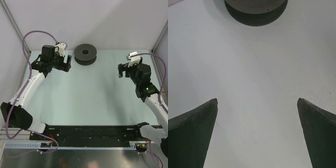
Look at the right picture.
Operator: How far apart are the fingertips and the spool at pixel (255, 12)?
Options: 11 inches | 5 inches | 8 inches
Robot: 11 inches
